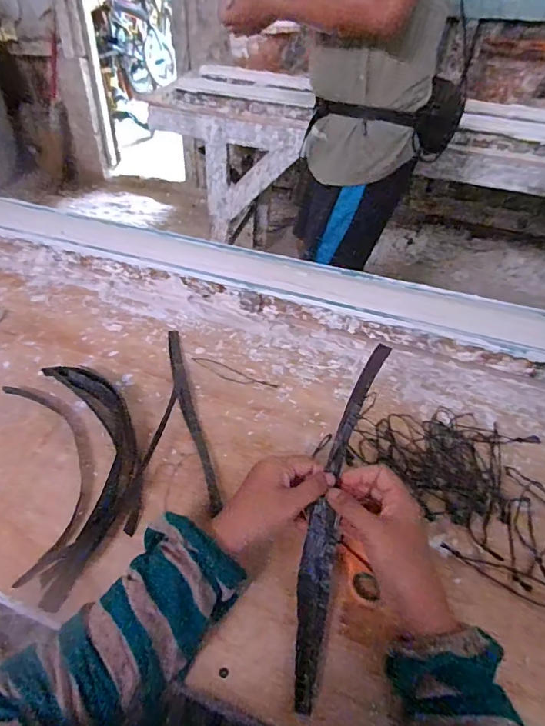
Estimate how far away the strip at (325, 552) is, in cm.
41.5
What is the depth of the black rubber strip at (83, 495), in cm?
52.3
